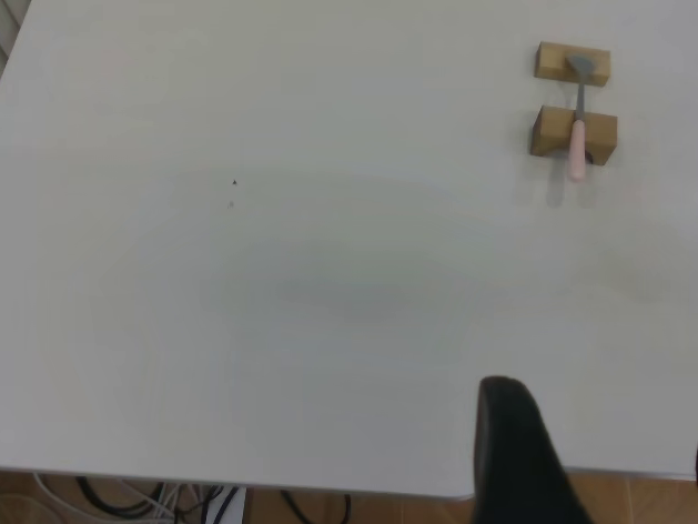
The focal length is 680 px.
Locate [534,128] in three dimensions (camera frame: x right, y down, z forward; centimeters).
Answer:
(15.1, -10.9, 55.7)

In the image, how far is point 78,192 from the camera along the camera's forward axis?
1.773 feet

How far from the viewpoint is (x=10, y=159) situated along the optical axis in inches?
21.81

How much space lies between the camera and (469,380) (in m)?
0.473

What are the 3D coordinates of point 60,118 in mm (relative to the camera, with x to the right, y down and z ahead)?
(-238, -119, 573)

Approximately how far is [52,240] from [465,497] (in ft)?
1.157

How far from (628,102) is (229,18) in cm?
36.1

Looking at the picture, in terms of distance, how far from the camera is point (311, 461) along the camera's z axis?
44.7cm

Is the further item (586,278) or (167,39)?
(167,39)

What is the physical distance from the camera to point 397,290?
504mm

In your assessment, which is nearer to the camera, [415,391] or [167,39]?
[415,391]

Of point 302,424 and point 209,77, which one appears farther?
point 209,77

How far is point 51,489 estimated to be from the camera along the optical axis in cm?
120.4

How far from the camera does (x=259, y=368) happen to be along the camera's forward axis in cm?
47.6

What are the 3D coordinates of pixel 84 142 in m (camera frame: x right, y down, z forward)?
(-0.214, -0.097, 0.562)

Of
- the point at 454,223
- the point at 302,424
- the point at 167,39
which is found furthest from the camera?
the point at 167,39

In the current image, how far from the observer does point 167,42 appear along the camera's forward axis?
613 mm

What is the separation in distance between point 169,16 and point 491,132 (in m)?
0.310

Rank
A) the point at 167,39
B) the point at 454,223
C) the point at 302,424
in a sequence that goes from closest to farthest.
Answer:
1. the point at 302,424
2. the point at 454,223
3. the point at 167,39

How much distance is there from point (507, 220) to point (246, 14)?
1.006 feet

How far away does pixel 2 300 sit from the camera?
49.8 centimetres

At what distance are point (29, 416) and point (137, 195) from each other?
18.0 centimetres

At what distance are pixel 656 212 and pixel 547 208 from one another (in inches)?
3.34
